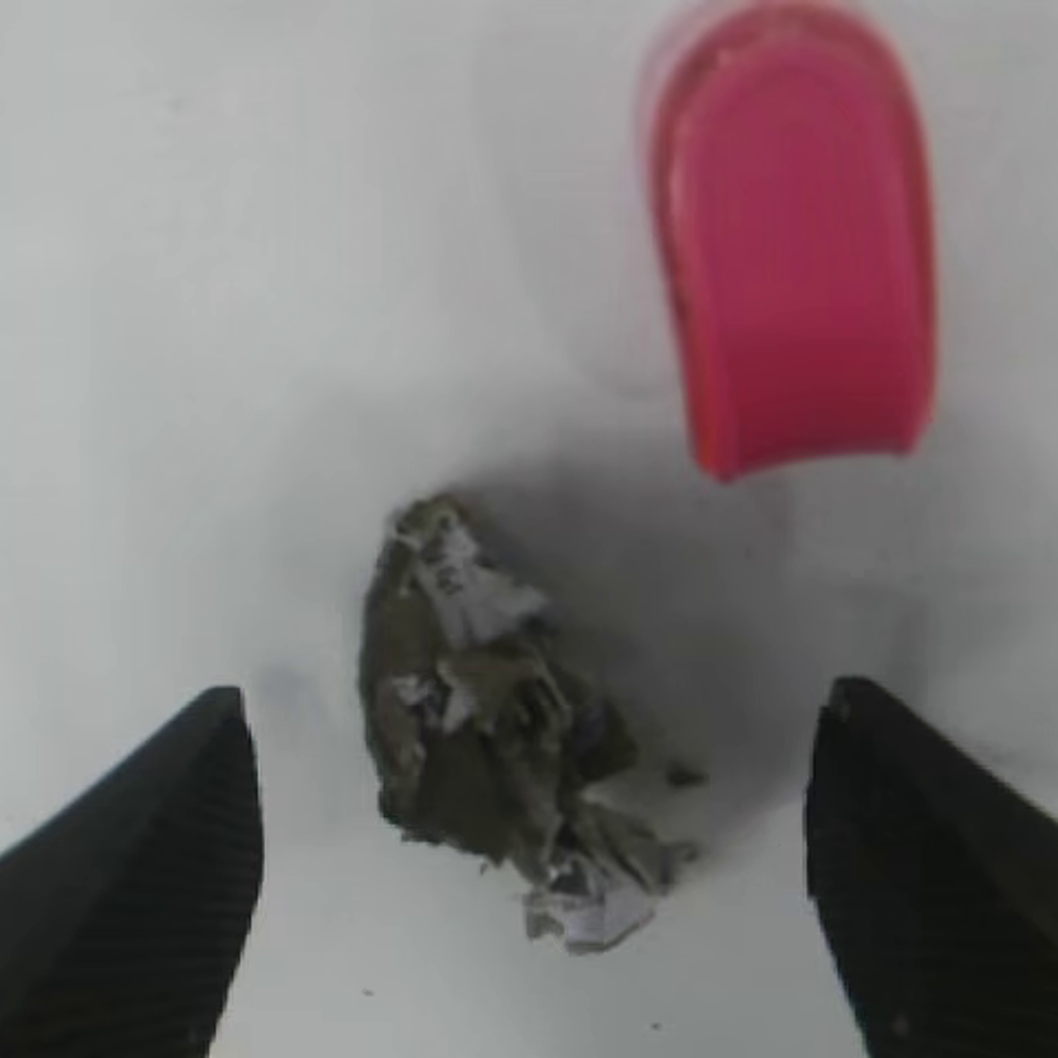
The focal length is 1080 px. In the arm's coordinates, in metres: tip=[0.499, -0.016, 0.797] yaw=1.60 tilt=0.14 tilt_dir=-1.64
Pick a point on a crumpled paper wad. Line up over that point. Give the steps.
Crumpled paper wad: at (488, 717)
Where the gripper would land: (526, 713)
Gap right in the picture ≈ -0.003 m
Gap up in the picture ≈ 0.006 m
Picture right, in the arm's axes = (cos(yaw), sin(yaw)) = (cos(1.60), sin(1.60)) = (-0.029, 1.000)
Picture up, in the arm's axes = (-sin(yaw), cos(yaw)) = (-1.000, -0.029)
Move = gap right · picture right + gap up · picture up = -0.003 · (-0.029, 1.000) + 0.006 · (-1.000, -0.029) = (-0.006, -0.003) m
New position = tip + move = (0.499, -0.016) + (-0.006, -0.003) = (0.493, -0.019) m
Length of the move = √((-0.006)² + (-0.003)²) = 0.007 m
Already lined up (within 0.02 m)? 0.007 < 0.02, so yes
